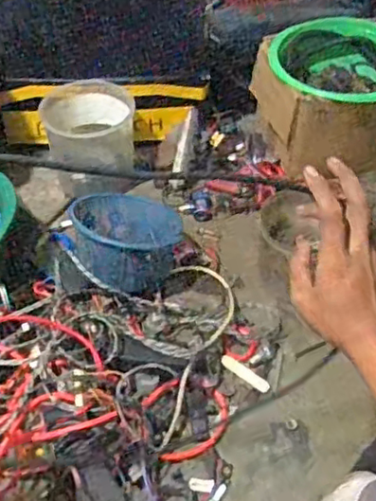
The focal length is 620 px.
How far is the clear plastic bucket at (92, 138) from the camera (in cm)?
117.4
